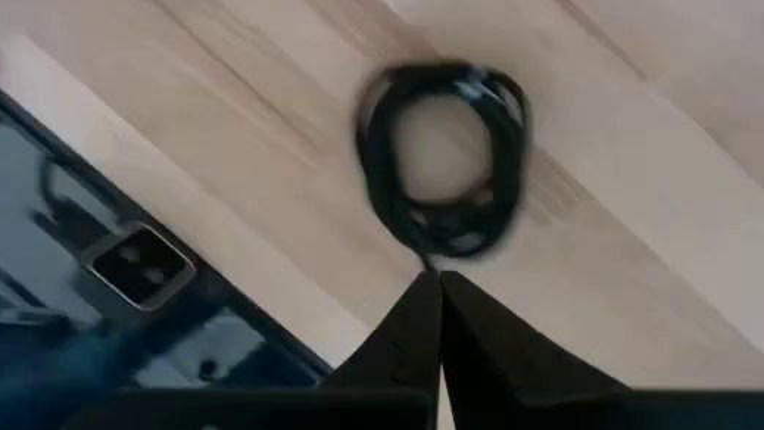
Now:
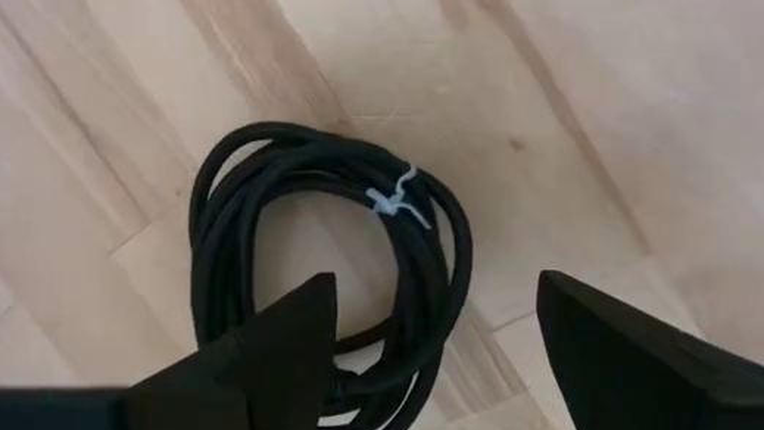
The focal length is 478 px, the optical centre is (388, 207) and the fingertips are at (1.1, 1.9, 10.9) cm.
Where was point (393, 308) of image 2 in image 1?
[488, 160]
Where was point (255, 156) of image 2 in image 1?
[386, 93]
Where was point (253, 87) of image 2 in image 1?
[367, 46]
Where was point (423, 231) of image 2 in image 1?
[498, 105]
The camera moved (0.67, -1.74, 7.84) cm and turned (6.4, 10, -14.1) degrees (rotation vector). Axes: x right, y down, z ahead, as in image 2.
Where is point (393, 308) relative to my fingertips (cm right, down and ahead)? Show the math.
Match in image 1: (488, 160)
Lens distortion: small
Corrected for the turn = (488, 160) rotated by (-6.4, -10, 14.1) degrees = (405, 229)
Shift in y = 229 - 308 = -79 px
Pixels from centre = 229 - 207 = 22 px
Depth = (focal length * move down - pixels from centre * move ahead) / shift = (478 * (-1.74) - 22 * 7.84) / (-79) = (-831.72 - 172.48) / (-79) = -1004.2 / (-79) = 12.7 cm
Right of the camera = (x - centre x) * depth / focal length = (393 - 388) * 12.7 / 478 = 0.1 cm
Down from the camera = (y - centre y) * depth / focal length = (308 - 207) * 12.7 / 478 = 2.7 cm
Offset = (right, down, depth) - fingertips = (0.1, 2.7, 12.7) - (1.1, 1.9, 10.9) = (-1.0, 0.8, 1.8) cm
Between the fingers? maybe
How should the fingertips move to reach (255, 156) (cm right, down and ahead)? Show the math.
Match in image 1: (386, 93)
Lens distortion: small
Corrected for the turn = (386, 93) rotated by (-6.4, -10, 14.1) degrees = (325, 140)
Shift in x = 325 - 255 = 70 px
Pixels from centre = 325 - 388 = -63 px
Depth = (focal length * move right - pixels from centre * move ahead) / shift = (478 * 0.67 - (-63) * 7.84) / 70 = (320.26 - (-493.92)) / 70 = 814.18 / 70 = 11.6 cm
Right of the camera = (x - centre x) * depth / focal length = (255 - 388) * 11.6 / 478 = -3.2 cm
Down from the camera = (y - centre y) * depth / focal length = (156 - 207) * 11.6 / 478 = -1.2 cm
Offset = (right, down, depth) - fingertips = (-3.2, -1.2, 11.6) - (1.1, 1.9, 10.9) = (-4.3, -3.1, 0.7) cm
Between the fingers? no
